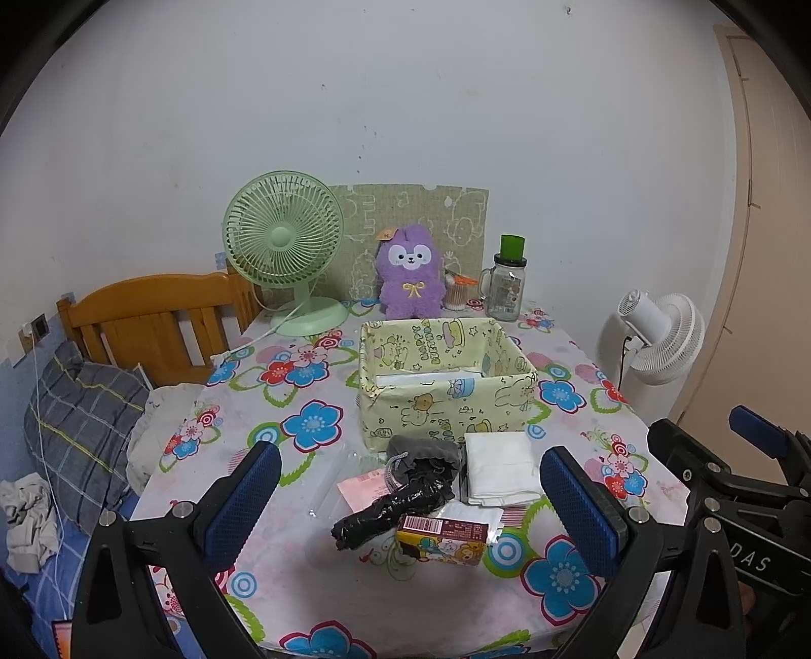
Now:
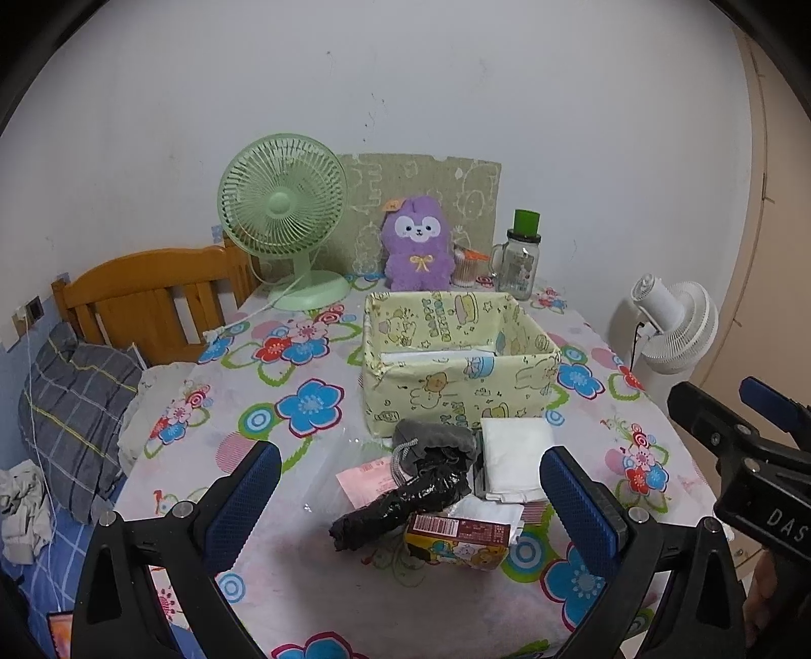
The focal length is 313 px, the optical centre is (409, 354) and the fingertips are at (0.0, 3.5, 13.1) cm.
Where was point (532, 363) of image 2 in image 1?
[509, 383]
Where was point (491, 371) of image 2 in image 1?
[472, 392]
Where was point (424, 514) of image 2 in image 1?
[413, 515]
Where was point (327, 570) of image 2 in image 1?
[330, 567]
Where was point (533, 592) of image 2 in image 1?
[514, 587]
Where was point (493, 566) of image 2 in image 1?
[476, 562]
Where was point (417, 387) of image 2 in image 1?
[407, 406]
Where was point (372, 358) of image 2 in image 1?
[367, 381]
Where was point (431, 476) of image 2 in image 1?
[419, 483]
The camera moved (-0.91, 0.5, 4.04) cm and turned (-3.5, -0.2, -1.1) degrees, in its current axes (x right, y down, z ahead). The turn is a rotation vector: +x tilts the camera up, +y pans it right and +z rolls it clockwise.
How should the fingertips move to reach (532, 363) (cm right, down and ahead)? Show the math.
Match in image 1: (509, 383)
Lens distortion: too large to triangulate
Depth by eye ≈ 28.4 cm
Right of the camera ≈ 11.8 cm
Down from the camera ≈ 0.8 cm
Offset = (right, down, depth) − fingertips = (11.8, 0.8, 28.4) − (0.0, 3.5, 13.1) = (11.8, -2.7, 15.3) cm
Is that point where the fingertips would close? no
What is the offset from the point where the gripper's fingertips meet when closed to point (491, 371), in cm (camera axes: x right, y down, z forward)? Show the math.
Match in image 1: (472, 392)
Lens distortion: small
With the camera's turn undone = (472, 392) rotated by (3.5, 0.2, 1.1) degrees = (472, 374)
Disparity in x = 472 − 491 = -19 px
Pixels from centre = 472 − 409 = 63 px
Depth = (focal length × move right − pixels from centre × move ahead) / disparity = (313 × (-0.91) − 63 × 4.04) / (-19) = (-284.83 − 254.52) / (-19) = -539.35 / (-19) = 28.4 cm
Right of the camera ≈ 7.7 cm
Down from the camera ≈ 1.6 cm
Offset = (right, down, depth) − fingertips = (7.7, 1.6, 28.4) − (0.0, 3.5, 13.1) = (7.7, -1.9, 15.3) cm
Is that point where the fingertips would close? no
